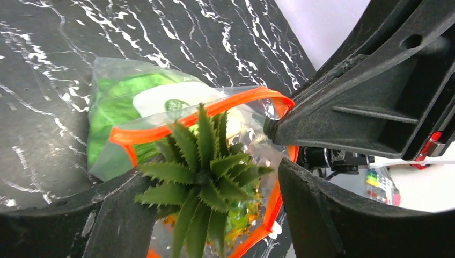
Input: Follow the gripper's pointing line: does it get within 2 centimetres of the bag at (266,107)?
Output: no
Input: Can you tell how far the bag at (266,107) is from the camera in centimetres? Roughly is fine. Answer in a sentence.
Output: Seen from the camera, the bag at (266,107) lies at a depth of 13 centimetres.
